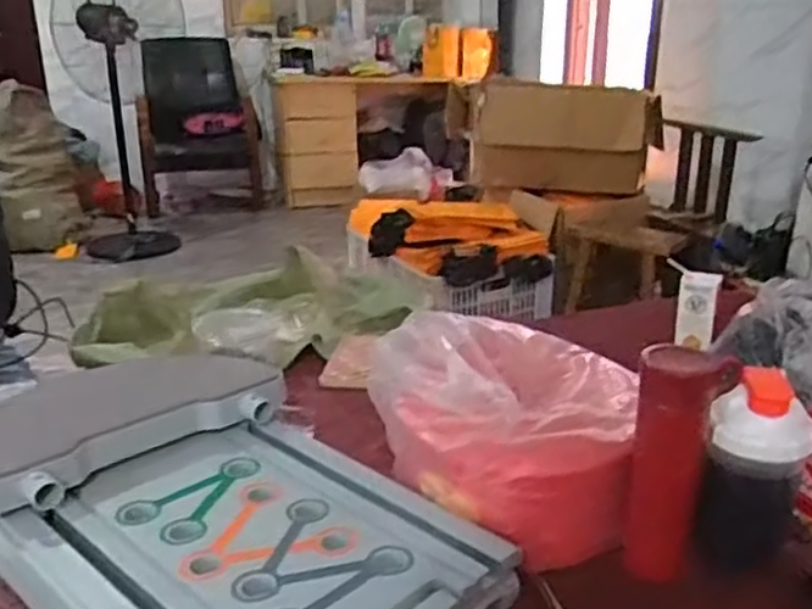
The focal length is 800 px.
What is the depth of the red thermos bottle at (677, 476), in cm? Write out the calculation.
Edges: (694, 349), (628, 572)
Physical size ≈ 21.3 cm
Size in pixels = √((694 - 628)² + (572 - 349)²) = 233 px
Depth = focal length · physical size / size in pixels = 800 · 21.3 / 233 = 73.1 cm
